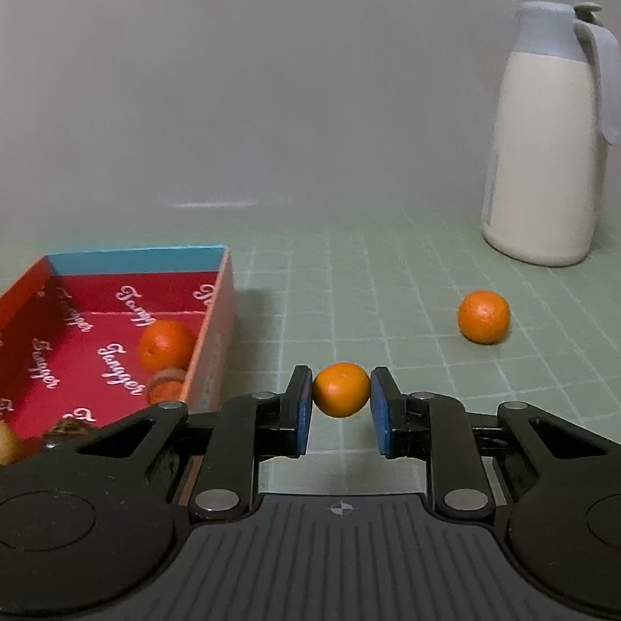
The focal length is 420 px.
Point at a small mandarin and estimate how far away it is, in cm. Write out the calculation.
Location: (482, 317)
Edges: (483, 290), (483, 344)
Apparent span = 344 - 290 = 54 px
Physical span ≈ 3.8 cm
Depth = focal length * physical span / apparent span = 420 * 3.8 / 54 = 29.6 cm
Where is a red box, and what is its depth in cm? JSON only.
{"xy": [50, 350], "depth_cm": 26.2}
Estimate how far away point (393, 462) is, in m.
0.203
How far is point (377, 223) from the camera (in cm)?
49.6
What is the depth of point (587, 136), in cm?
32.5
